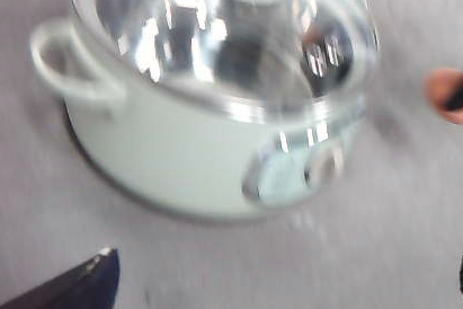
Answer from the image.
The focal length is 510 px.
The gap between the jaw tips and the pot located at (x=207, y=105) is about 20.2cm.
